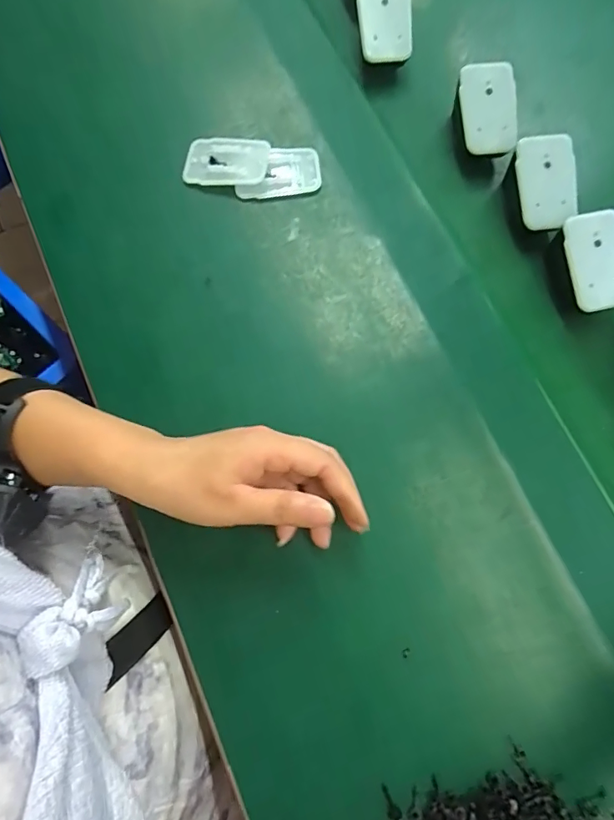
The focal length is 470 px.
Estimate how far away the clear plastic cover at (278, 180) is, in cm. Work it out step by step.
Endpoints: (234, 188), (322, 177)
Physical size ≈ 7.3 cm
Apparent size = √((322 - 234)² + (188 - 177)²) = 89 px
Distance = focal length × physical size / apparent size = 470 × 7.3 / 89 = 38.6 cm
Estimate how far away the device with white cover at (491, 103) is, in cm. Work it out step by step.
Endpoints: (484, 63), (491, 155)
Physical size ≈ 7.4 cm
Apparent size = √((491 - 484)² + (155 - 63)²) = 92 px
Distance = focal length × physical size / apparent size = 470 × 7.4 / 92 = 37.8 cm
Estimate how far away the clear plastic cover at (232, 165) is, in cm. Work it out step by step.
Endpoints: (185, 160), (269, 160)
Physical size ≈ 7.0 cm
Apparent size = 269 - 185 = 84 px
Distance = focal length × physical size / apparent size = 470 × 7.0 / 84 = 39.2 cm
